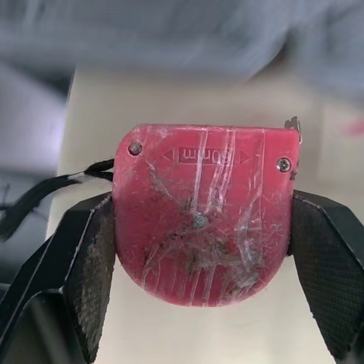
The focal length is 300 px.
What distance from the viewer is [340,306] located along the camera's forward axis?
66 mm

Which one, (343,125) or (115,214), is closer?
(115,214)

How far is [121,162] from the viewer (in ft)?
0.291

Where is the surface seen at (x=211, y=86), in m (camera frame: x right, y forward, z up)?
(0.011, 0.109, 0.035)

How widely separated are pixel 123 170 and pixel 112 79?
40 millimetres

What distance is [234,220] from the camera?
3.43 inches

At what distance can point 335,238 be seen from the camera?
0.222ft

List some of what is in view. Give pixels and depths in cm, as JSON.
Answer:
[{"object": "red tape measure", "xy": [201, 220], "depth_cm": 8.8}]

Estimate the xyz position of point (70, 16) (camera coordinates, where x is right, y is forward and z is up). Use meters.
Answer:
(-0.039, 0.102, 0.058)

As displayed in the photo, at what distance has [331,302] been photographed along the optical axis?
69 millimetres

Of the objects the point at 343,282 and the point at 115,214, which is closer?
the point at 343,282

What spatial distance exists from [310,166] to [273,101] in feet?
0.094

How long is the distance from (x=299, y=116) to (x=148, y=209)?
0.067 meters

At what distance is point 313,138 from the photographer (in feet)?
0.374

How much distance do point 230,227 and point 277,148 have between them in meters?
0.027

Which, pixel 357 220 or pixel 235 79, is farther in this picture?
pixel 235 79

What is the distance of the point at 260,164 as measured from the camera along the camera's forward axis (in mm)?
87

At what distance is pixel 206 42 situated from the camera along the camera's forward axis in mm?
104
